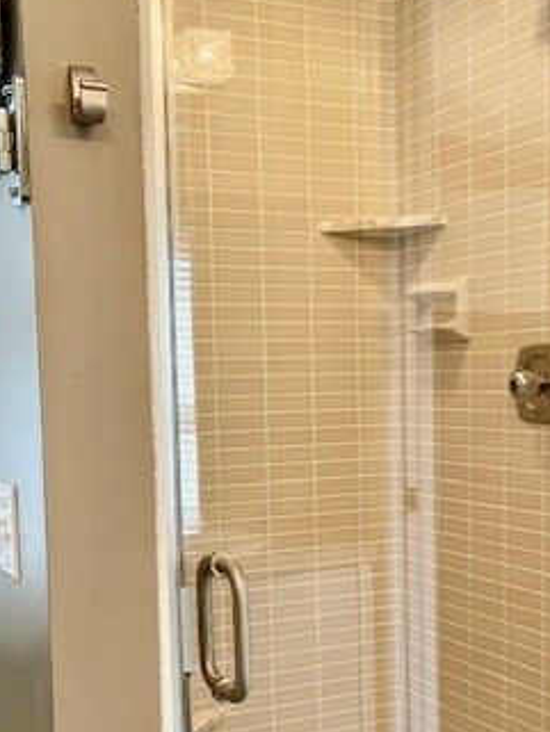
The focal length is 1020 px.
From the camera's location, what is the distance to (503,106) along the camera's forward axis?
6.97ft

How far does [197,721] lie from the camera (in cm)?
138

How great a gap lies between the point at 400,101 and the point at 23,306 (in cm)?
136

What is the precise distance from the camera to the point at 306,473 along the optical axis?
2.24m

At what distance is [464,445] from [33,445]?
1.25m

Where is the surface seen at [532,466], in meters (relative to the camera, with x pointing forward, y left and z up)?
(2.03, -0.52, -0.20)

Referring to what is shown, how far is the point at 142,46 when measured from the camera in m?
1.22

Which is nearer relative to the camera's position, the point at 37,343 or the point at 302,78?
the point at 37,343

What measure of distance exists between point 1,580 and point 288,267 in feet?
3.51

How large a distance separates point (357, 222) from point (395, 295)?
0.18 m

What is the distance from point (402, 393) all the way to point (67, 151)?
133cm

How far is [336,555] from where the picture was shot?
89.7 inches

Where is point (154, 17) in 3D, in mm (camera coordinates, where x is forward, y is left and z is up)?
(1389, 158, 452)

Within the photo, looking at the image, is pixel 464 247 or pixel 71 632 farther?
pixel 464 247

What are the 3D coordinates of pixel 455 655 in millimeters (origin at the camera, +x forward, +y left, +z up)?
(2209, -403, -647)

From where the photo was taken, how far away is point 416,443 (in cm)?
232

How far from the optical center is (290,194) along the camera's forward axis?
224cm

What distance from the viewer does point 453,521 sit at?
224 centimetres

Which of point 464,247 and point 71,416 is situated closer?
point 71,416

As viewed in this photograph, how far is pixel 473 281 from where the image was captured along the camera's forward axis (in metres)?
2.20

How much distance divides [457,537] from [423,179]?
794 mm
